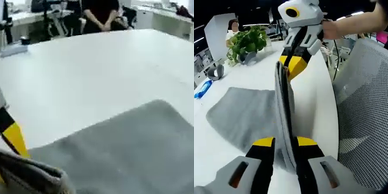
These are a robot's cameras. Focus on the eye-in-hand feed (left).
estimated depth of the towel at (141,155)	10.2 inches
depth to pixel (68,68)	20.9 inches
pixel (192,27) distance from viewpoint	96.7 inches
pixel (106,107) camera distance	14.4 inches
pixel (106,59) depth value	23.9 inches
